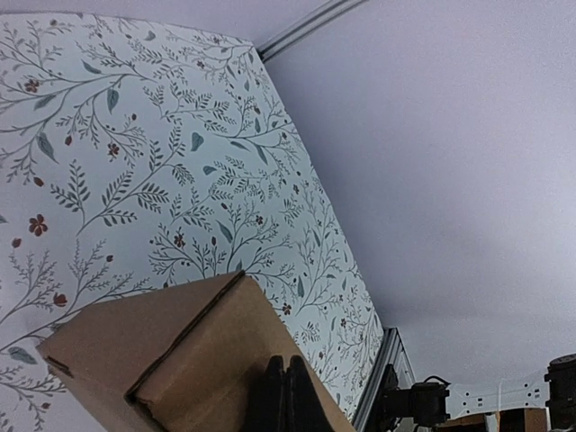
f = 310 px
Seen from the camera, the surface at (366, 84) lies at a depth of 569 millimetres.
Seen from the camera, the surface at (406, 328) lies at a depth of 697 millimetres.
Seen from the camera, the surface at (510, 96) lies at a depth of 446 millimetres.
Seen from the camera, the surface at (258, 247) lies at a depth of 397 millimetres.
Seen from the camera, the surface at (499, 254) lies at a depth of 542 millimetres.
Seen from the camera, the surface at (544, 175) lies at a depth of 454 millimetres.
